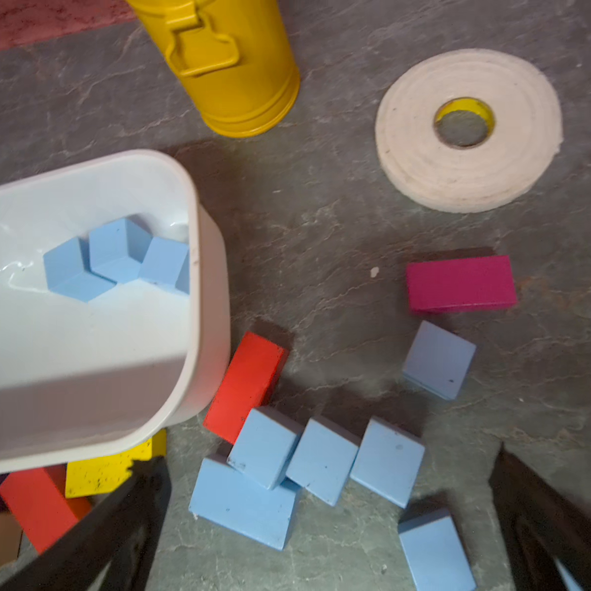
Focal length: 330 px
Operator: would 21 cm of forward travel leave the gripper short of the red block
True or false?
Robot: False
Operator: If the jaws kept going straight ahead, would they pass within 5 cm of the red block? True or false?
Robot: False
